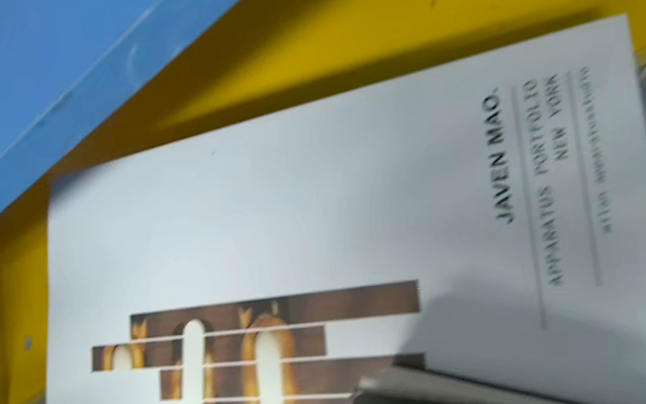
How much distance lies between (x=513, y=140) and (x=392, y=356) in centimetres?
8.3

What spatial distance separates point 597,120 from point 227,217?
0.145 metres

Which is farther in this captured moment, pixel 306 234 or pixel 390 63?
pixel 390 63

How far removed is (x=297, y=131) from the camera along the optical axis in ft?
0.665

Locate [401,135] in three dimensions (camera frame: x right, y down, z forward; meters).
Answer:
(0.030, -0.023, 0.182)

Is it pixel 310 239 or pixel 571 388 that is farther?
pixel 310 239

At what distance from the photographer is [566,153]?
156 mm

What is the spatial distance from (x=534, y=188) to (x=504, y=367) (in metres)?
0.057

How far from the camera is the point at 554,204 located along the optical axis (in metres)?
0.155

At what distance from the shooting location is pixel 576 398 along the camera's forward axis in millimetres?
142

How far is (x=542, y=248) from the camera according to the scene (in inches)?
6.06

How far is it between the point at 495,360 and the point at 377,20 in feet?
0.526

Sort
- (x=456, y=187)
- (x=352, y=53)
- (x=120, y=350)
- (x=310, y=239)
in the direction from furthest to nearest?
(x=352, y=53) > (x=120, y=350) > (x=310, y=239) > (x=456, y=187)

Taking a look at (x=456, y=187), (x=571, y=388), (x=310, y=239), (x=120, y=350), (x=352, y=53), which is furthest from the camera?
(x=352, y=53)

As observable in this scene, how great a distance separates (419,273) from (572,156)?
63 mm

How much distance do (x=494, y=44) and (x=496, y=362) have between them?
123mm

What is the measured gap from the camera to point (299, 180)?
0.199 meters

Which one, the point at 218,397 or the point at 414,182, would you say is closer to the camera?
the point at 414,182

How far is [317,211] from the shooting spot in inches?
7.59

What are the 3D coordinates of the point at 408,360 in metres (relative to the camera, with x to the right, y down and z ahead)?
(0.031, 0.053, 0.167)

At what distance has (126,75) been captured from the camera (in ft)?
0.401

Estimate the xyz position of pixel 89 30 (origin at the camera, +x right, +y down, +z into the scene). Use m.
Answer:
(-0.054, -0.037, 0.123)

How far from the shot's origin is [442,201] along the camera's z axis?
172mm
